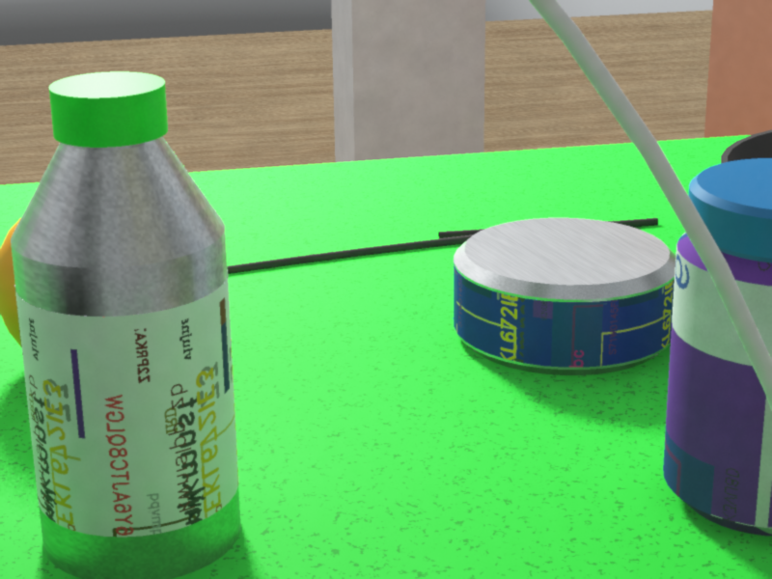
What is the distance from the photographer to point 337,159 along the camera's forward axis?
3.066 metres

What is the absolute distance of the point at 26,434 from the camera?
49.9cm

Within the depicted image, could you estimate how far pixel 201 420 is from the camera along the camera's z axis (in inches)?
15.91

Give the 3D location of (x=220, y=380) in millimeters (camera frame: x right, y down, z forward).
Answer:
(-45, 25, 409)

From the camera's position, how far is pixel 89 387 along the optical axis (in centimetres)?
39.0

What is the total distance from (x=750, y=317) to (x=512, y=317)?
0.270m

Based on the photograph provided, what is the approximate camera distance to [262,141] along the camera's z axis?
143.86 inches

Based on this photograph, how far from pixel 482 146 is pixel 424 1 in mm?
309

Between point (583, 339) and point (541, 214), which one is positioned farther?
point (541, 214)

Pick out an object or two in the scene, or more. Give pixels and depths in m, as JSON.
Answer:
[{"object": "bottle", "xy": [126, 342], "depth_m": 0.386}]

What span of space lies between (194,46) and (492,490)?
4.414m

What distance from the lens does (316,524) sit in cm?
44.1

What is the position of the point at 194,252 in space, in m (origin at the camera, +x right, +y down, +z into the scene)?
(-0.050, -0.010, 0.388)

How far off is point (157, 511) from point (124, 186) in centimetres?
9.0

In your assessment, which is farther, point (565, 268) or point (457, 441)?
point (565, 268)

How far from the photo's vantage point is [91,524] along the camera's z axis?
406 millimetres

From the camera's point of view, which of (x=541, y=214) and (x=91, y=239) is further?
(x=541, y=214)

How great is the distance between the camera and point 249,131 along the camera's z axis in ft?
12.279
